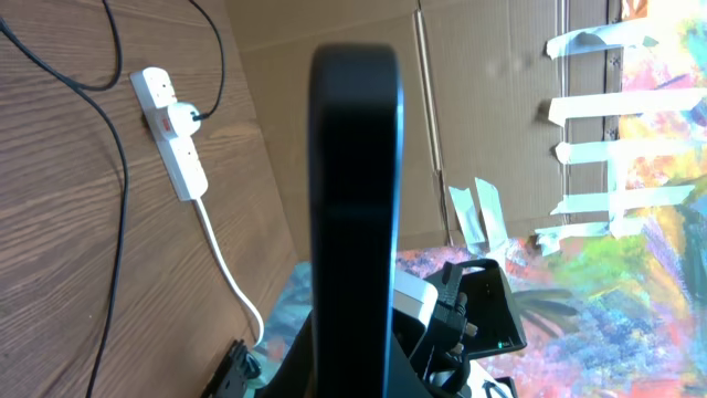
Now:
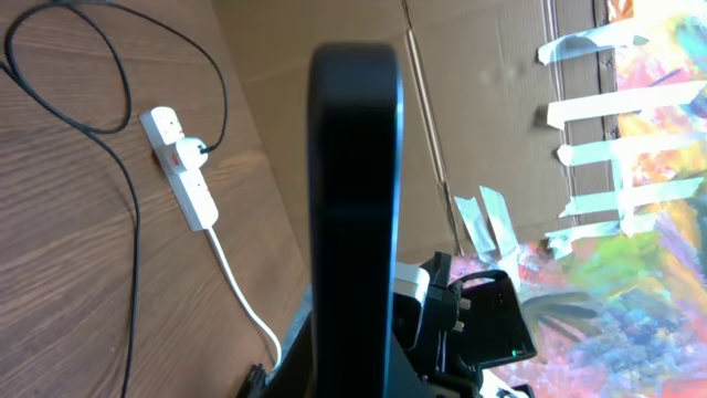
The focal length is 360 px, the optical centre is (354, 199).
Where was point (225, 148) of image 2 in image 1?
[219, 117]
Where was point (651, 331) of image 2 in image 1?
[626, 331]
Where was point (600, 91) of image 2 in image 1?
[604, 90]
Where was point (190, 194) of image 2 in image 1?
[180, 162]
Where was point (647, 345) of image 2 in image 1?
[622, 344]
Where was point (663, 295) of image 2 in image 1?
[642, 298]
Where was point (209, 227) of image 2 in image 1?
[197, 197]
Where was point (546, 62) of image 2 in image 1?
[553, 56]
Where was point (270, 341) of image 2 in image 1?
[253, 317]
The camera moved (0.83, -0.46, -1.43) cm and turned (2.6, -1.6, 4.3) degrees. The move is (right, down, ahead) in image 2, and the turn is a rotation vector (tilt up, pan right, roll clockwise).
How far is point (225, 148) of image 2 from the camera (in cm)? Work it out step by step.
Same point in image 1: (219, 117)
Lens distortion: small
With the camera's turn undone = (219, 117) rotated by (-2.6, 1.6, -4.3) degrees = (226, 144)
Disparity in y = 144 - 148 = -4 px, too small to triangulate
Estimated depth ≈ 77.9 cm
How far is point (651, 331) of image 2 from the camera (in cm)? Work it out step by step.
Same point in image 1: (626, 331)
Lens distortion: small
With the camera's turn undone = (626, 331) rotated by (-2.6, 1.6, -4.3) degrees = (657, 331)
Disparity in x = 657 - 651 = 6 px, too small to triangulate
Estimated depth ≈ 102.8 cm
